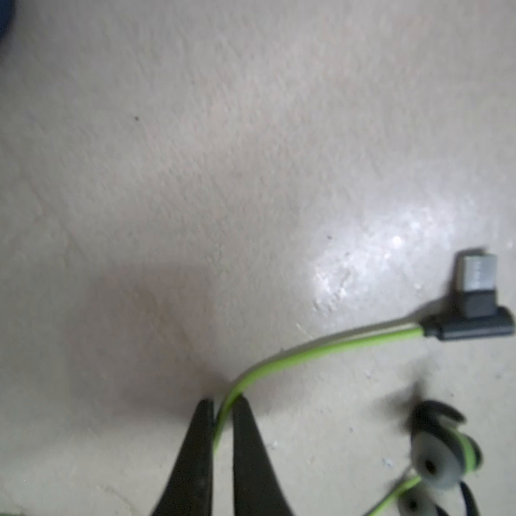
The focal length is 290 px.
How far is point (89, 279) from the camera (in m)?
0.09
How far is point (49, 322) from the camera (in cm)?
9.2
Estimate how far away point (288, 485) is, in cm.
11.1
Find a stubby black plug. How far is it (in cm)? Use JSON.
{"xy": [476, 317], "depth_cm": 8.0}
